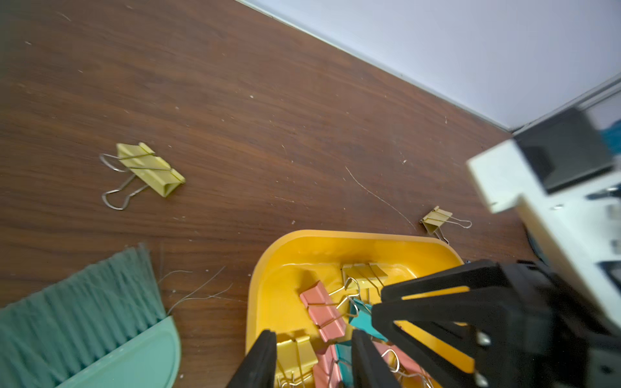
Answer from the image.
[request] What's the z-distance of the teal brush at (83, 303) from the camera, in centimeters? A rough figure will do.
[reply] 17 cm
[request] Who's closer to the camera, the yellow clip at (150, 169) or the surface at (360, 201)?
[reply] the yellow clip at (150, 169)
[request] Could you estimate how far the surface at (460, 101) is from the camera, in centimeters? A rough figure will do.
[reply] 52 cm
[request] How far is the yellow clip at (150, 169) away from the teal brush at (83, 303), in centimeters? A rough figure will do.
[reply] 11 cm
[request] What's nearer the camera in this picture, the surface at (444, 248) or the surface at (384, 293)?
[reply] the surface at (384, 293)
